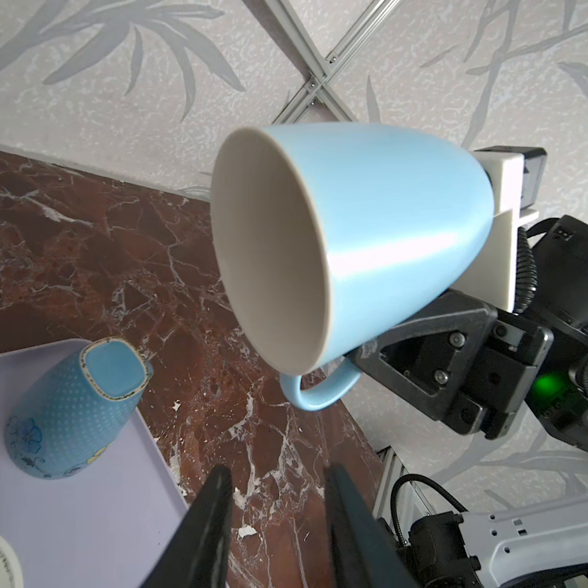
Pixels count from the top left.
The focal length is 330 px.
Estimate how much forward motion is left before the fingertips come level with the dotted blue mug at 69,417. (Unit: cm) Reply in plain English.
The dotted blue mug at 69,417 lies ahead of the gripper tips, along the gripper axis, by 11.8cm.
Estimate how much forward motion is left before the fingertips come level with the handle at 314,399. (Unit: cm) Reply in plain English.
The handle at 314,399 lies ahead of the gripper tips, along the gripper axis, by 5.8cm.
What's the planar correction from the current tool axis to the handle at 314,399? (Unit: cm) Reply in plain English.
The sideways and vertical offset from the gripper's axis to the handle at 314,399 is 1.9cm right and 2.5cm down.
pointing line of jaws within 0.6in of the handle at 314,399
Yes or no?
No.
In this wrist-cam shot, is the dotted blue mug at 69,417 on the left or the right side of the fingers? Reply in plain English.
To line up with the dotted blue mug at 69,417, the gripper must shift left.
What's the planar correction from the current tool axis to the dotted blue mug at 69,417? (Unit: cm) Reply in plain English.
To line the gripper up with the dotted blue mug at 69,417 in its own frame, it should move 15.1cm left and 9.7cm down.
